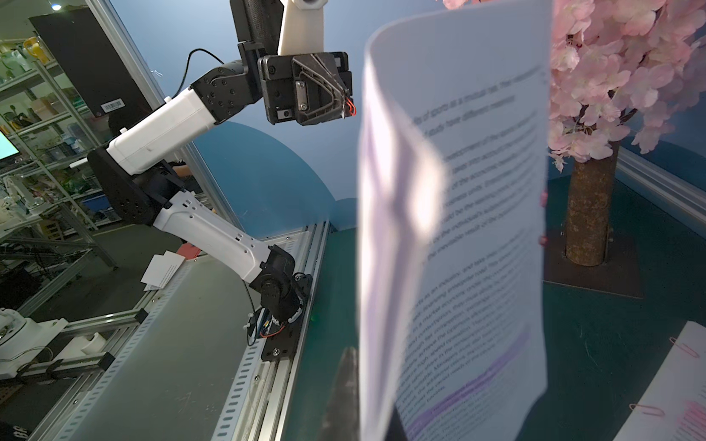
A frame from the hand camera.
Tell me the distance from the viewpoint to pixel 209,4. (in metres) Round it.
Around 0.62 metres.

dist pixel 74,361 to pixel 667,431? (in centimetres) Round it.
Around 115 centimetres.

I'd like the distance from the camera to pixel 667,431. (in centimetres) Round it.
Around 34 centimetres.

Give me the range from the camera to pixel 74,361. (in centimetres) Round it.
Around 75 centimetres.

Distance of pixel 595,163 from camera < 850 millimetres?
Yep.

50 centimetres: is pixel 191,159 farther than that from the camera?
Yep.

